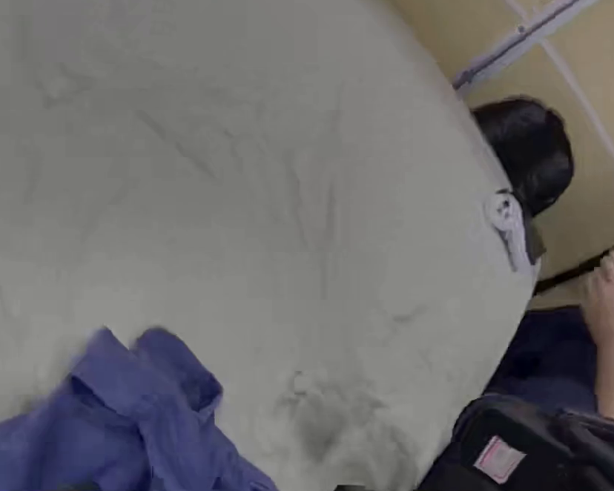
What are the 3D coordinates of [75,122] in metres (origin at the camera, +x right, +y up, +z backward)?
(-0.168, 0.097, -0.276)

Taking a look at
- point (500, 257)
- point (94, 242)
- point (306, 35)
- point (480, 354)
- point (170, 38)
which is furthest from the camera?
point (500, 257)

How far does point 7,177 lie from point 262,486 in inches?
10.03

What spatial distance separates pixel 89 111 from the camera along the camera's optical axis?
28.8cm

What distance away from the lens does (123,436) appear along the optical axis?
0.599 feet

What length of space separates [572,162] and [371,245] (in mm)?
827

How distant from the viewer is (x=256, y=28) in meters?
0.498

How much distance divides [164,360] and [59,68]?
9.98 inches

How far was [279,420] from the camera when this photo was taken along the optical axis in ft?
0.925

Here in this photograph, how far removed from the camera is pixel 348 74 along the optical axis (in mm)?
593

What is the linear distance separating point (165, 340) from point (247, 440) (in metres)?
0.096

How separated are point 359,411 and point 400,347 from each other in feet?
0.298

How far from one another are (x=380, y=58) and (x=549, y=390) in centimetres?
62.3

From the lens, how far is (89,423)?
0.176 m

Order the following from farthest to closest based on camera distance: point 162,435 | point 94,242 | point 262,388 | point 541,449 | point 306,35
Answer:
point 306,35, point 262,388, point 94,242, point 162,435, point 541,449

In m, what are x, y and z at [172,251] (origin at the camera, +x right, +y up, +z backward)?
(-0.093, -0.003, -0.284)

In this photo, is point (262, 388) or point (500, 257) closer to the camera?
point (262, 388)

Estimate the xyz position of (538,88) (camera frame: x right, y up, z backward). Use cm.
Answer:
(68.2, 46.2, -108.3)

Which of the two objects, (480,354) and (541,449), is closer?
(541,449)

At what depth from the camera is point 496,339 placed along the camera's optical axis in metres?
0.552

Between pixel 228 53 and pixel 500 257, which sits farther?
pixel 500 257

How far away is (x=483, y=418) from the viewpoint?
0.169m

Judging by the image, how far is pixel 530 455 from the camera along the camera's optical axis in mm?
152
